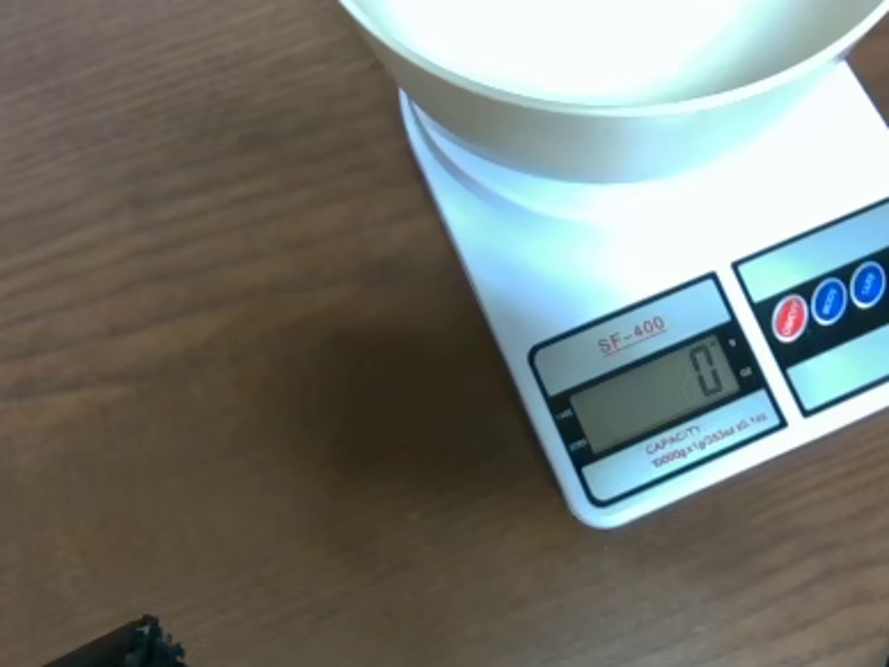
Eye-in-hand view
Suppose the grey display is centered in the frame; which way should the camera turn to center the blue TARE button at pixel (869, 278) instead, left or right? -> Right.
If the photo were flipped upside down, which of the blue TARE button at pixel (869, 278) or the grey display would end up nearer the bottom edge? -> The blue TARE button.
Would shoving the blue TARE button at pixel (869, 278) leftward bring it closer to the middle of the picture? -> Yes.
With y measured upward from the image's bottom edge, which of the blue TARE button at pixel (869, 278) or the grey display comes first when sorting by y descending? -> The blue TARE button.
